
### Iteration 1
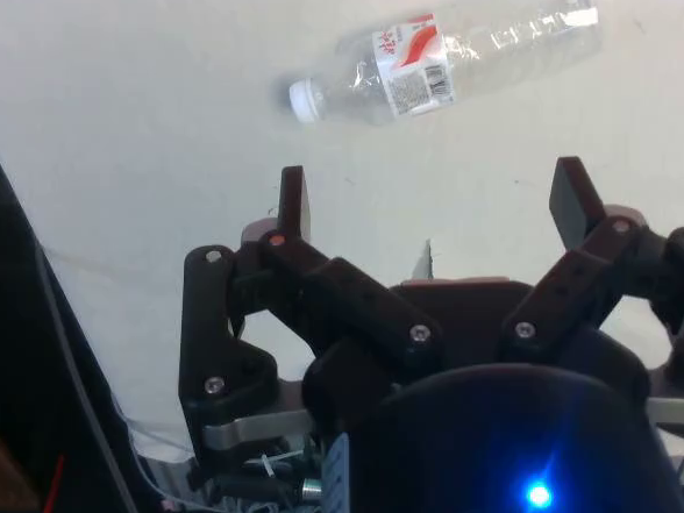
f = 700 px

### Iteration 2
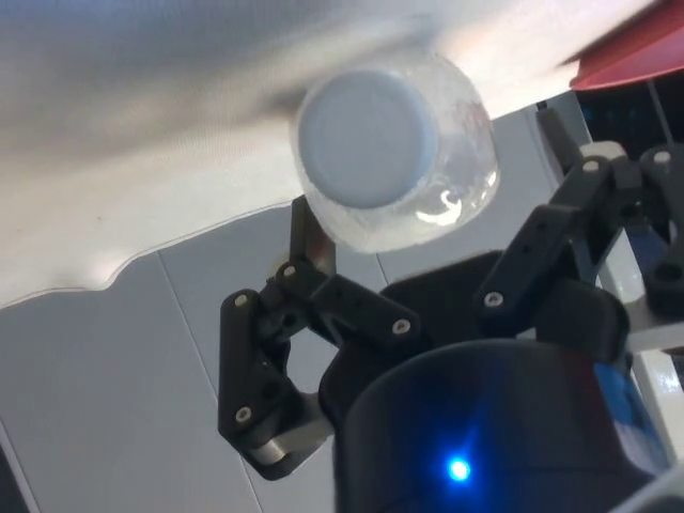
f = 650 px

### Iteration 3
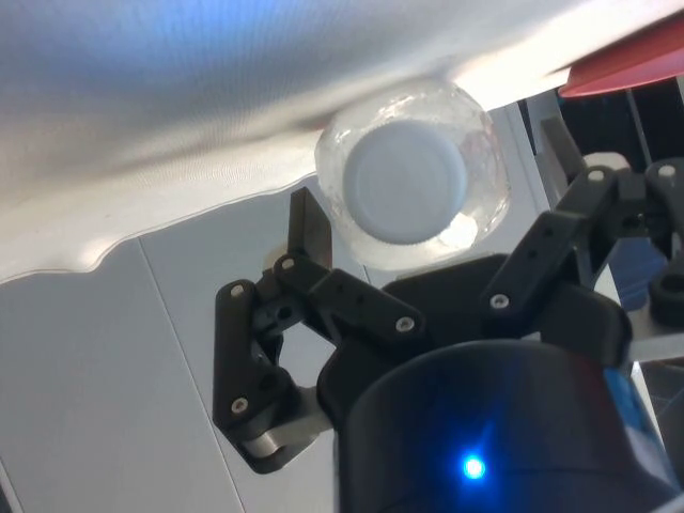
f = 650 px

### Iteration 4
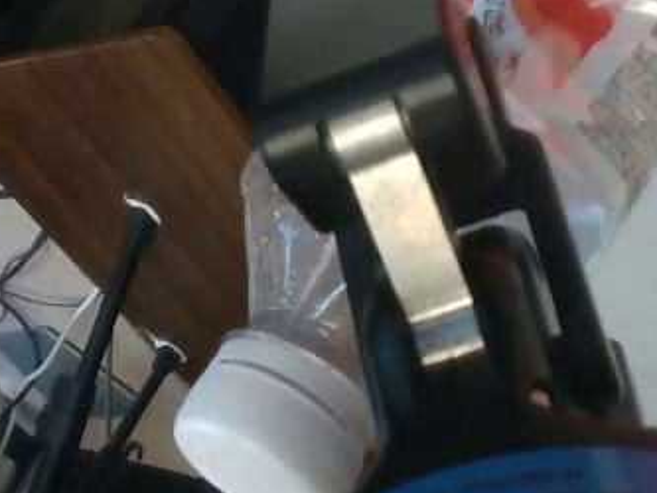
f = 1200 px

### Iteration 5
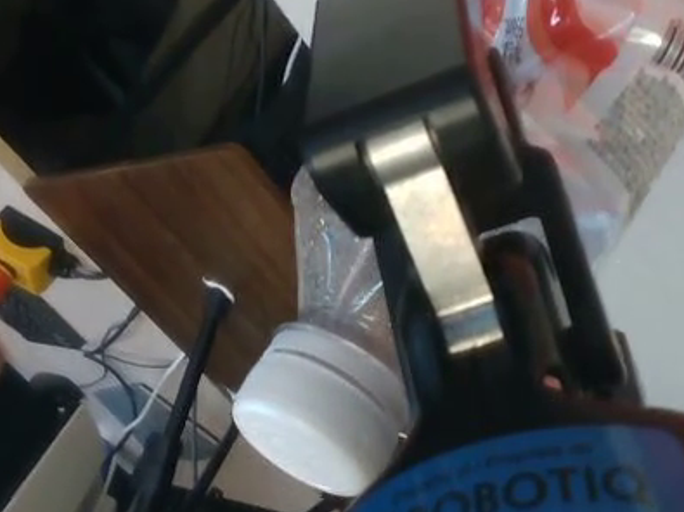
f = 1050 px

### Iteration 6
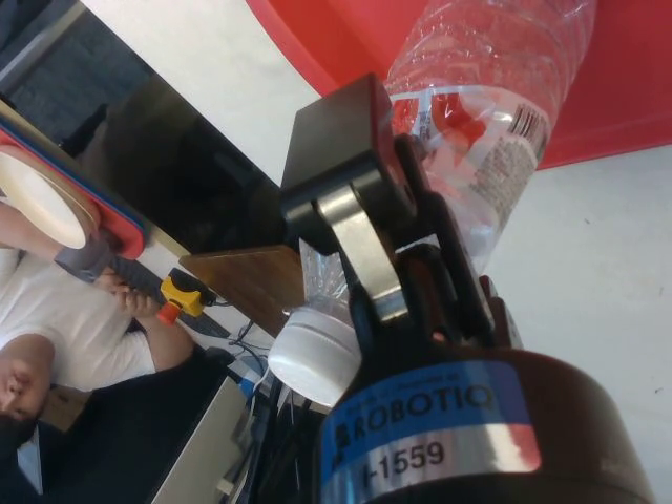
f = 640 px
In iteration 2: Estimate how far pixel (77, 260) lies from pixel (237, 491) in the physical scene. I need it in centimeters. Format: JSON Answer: {"value_cm": 83.0}
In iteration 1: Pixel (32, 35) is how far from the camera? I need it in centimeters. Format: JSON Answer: {"value_cm": 54.3}
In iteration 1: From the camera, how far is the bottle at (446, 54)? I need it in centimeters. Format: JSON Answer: {"value_cm": 49.6}
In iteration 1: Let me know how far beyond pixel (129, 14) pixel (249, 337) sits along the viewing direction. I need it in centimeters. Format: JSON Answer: {"value_cm": 24.6}
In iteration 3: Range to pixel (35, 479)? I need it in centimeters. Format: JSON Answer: {"value_cm": 113.2}
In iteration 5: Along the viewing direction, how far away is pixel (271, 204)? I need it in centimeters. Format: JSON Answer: {"value_cm": 88.9}
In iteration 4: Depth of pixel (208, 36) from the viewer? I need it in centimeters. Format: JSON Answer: {"value_cm": 84.7}
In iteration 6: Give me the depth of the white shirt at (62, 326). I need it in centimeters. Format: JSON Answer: {"value_cm": 154.2}
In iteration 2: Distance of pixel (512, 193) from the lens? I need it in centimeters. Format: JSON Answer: {"value_cm": 118.2}
